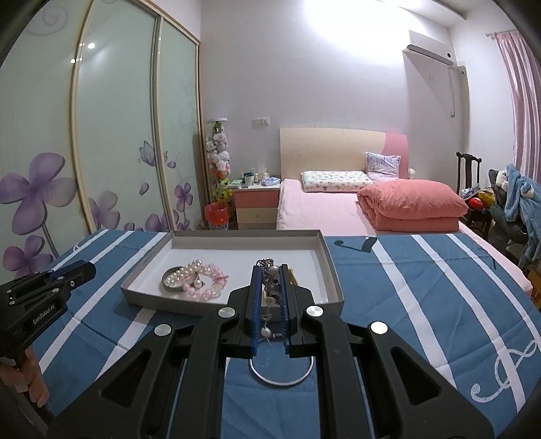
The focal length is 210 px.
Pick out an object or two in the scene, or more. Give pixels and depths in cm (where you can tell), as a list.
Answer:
- tray [332, 270]: 29.6 cm
- silver bangle [280, 373]

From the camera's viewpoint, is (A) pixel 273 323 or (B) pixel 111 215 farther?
(B) pixel 111 215

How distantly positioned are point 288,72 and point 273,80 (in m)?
0.20

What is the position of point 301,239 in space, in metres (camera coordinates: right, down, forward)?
(0.063, 0.042, 0.417)

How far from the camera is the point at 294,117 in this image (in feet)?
6.59

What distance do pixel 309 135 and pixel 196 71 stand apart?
4.855 feet

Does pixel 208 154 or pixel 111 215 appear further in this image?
pixel 208 154

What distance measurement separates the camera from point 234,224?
7.360ft

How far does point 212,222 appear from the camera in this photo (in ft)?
6.66

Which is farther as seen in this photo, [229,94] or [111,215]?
[229,94]

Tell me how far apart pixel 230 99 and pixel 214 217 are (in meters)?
1.30

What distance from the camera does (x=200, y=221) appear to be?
2221mm

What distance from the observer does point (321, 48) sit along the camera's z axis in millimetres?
1669

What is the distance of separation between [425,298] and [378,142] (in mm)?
2156

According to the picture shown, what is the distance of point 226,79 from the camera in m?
1.90

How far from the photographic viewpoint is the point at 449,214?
93.3cm

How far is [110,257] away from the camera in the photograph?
0.39 m

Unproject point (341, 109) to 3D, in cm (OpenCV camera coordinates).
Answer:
(76.2, -116.9, 192.1)
